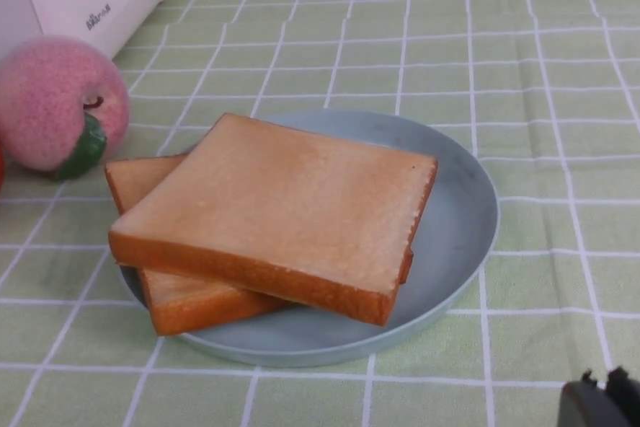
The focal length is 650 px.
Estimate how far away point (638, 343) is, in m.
0.273
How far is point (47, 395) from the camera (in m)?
0.280
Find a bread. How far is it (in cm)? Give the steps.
Pixel: (284, 217)
Edges: (161, 182), (409, 242)
Size in the image = √((409 - 161)² + (242 - 182)²) = 255 px
Real size ≈ 11.5 cm
Depth = focal length × real size / size in the image = 650 × 11.5 / 255 = 29.3 cm
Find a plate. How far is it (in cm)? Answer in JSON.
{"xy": [293, 337], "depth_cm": 28.7}
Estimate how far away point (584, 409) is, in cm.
9.8
